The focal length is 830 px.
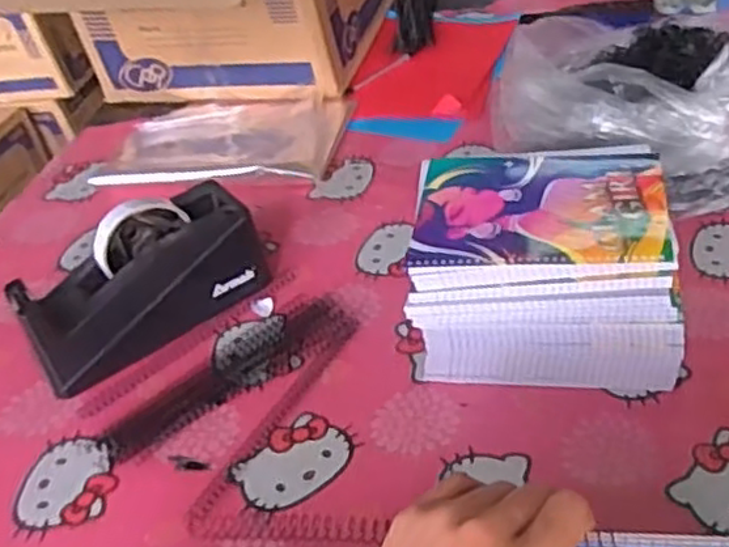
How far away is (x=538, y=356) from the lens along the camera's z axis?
64.0 cm

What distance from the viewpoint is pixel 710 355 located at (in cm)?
64.0

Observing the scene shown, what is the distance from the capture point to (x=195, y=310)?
2.537 feet

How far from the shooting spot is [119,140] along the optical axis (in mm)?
1160

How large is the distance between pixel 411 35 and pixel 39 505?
0.767 metres

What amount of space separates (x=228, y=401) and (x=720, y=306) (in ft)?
1.379

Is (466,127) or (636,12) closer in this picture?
(466,127)

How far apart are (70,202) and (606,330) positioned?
67.2cm

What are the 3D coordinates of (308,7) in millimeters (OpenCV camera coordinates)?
(-67, -326, 1003)

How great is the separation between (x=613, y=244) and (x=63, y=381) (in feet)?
1.525

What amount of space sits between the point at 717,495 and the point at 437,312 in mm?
238

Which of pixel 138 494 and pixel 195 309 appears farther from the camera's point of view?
pixel 195 309

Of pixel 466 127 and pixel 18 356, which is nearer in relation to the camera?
pixel 18 356

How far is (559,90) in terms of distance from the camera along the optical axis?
744mm

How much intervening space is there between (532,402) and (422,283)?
0.129 meters

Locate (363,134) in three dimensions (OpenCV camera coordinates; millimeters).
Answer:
(0, -172, 1015)

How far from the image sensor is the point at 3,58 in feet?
7.903

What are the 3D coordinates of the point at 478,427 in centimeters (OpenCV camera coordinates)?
(8.9, 11.7, 63.8)

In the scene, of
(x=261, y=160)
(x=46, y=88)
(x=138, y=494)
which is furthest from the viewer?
(x=46, y=88)

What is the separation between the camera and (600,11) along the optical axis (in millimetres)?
1223

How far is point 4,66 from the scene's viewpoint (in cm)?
241.1

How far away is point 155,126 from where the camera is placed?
1.142 m

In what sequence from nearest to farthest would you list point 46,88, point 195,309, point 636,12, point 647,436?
point 647,436 < point 195,309 < point 636,12 < point 46,88
